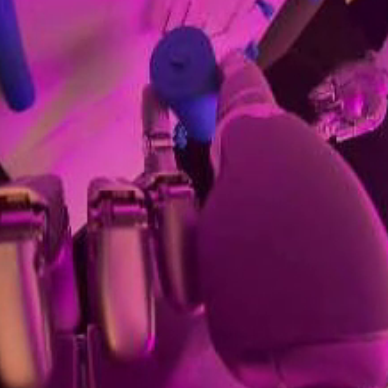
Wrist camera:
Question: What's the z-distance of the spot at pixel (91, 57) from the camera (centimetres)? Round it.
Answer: Roughly 12 centimetres

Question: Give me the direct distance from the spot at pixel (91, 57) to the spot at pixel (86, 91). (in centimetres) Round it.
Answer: Roughly 2 centimetres

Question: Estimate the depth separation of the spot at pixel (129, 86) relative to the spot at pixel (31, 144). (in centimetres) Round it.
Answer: Roughly 4 centimetres

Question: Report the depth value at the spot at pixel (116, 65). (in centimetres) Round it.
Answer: Roughly 15 centimetres

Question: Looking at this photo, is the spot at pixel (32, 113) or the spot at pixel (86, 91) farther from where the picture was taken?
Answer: The spot at pixel (86, 91)

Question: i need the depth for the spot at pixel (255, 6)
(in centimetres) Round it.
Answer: Roughly 23 centimetres

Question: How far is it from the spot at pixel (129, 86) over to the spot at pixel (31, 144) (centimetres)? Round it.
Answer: Roughly 8 centimetres

